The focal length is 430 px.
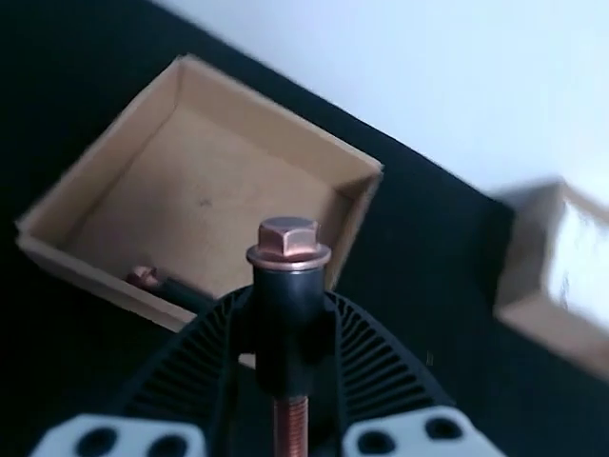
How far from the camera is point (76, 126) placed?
29.9 cm

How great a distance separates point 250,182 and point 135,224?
0.084m

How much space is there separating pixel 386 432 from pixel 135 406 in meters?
0.047

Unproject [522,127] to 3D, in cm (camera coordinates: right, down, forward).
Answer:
(15.9, -6.8, 31.0)

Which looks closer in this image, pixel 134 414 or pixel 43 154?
pixel 134 414

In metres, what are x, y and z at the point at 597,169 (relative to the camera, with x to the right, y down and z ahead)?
(0.209, -0.037, 0.305)

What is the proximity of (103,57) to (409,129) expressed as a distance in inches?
9.74

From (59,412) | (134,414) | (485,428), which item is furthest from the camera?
(485,428)

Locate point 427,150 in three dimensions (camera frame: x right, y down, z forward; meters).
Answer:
(0.109, -0.061, 0.370)

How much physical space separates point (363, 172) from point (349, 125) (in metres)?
0.073

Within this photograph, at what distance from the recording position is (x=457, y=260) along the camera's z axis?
0.333 metres

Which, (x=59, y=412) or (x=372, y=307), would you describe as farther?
(x=372, y=307)

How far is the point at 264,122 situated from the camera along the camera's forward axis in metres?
0.314

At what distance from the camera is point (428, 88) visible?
322 millimetres

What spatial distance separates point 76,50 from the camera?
12.81 inches

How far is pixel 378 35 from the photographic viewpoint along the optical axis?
0.307 meters

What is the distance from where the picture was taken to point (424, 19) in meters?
0.282

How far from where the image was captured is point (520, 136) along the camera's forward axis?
0.316 m

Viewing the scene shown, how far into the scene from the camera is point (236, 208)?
0.992 feet

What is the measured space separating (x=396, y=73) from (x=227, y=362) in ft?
0.930

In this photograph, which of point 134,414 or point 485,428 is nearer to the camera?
point 134,414

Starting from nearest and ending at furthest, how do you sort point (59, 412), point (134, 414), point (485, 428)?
1. point (134, 414)
2. point (59, 412)
3. point (485, 428)

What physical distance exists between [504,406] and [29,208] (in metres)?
0.332
